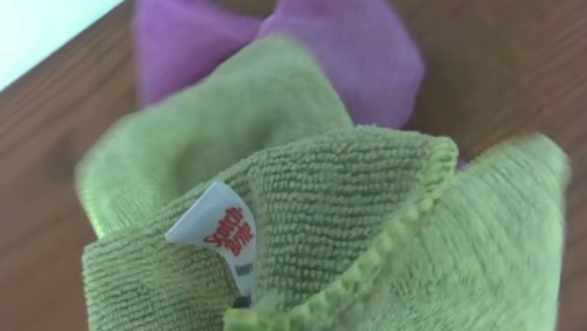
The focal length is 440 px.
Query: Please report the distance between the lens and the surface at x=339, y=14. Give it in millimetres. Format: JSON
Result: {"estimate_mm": 255}
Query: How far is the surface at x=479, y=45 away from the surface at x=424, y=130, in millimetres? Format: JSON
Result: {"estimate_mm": 61}
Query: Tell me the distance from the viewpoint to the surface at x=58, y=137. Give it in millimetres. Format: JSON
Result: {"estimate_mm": 293}
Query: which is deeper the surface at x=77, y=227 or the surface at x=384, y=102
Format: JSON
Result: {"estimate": "surface at x=77, y=227"}
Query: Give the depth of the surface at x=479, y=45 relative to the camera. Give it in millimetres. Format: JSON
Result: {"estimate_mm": 263}
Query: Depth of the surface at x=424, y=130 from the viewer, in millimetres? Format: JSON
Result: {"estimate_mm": 256}
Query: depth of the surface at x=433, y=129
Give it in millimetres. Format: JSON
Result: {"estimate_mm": 255}
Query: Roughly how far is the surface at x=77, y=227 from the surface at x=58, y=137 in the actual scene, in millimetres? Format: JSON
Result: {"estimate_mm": 66}
